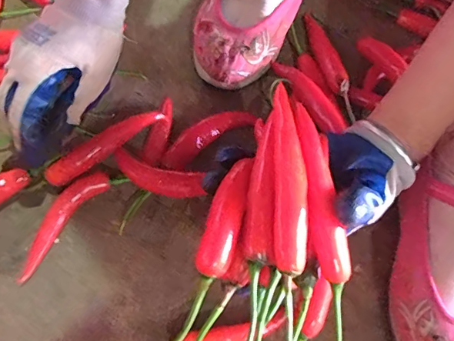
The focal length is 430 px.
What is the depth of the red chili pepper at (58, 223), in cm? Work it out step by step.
Opposite edges: (121, 176), (17, 281)
True span ≈ 12.9 cm
Apparent span = √((121 - 17)² + (281 - 176)²) = 148 px
Distance from the camera = focal length × true span / apparent span = 430 × 12.9 / 148 = 37.5 cm
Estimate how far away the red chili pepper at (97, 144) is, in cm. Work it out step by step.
Opposite edges: (47, 182), (158, 111)
True span ≈ 11.8 cm
Apparent span = √((158 - 47)² + (182 - 111)²) = 132 px
Distance from the camera = focal length × true span / apparent span = 430 × 11.8 / 132 = 38.4 cm
